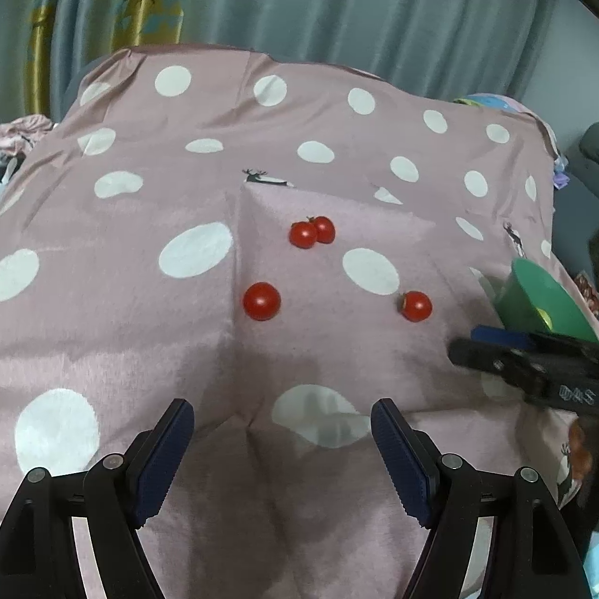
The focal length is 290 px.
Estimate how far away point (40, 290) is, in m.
0.19
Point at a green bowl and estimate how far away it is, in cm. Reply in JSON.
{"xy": [533, 303], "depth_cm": 20.8}
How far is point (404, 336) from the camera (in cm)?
25.2
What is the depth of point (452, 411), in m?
0.18
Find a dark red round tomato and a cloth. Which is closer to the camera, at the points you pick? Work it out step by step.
Dark red round tomato: at (261, 301), depth ~ 21.8 cm
Cloth: at (95, 303), depth ~ 19.8 cm
Depths: 19.8 < 21.8
Answer: cloth
